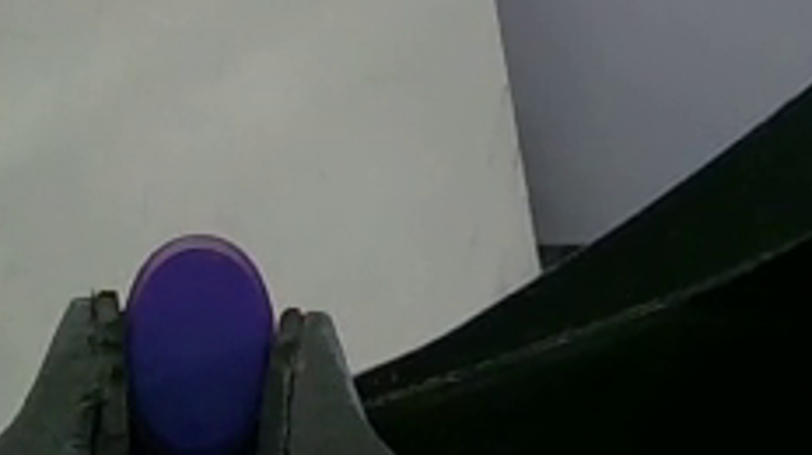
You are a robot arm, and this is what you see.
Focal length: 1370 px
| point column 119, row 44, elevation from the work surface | 0 mm. |
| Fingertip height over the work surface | 179 mm. |
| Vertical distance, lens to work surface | 258 mm. |
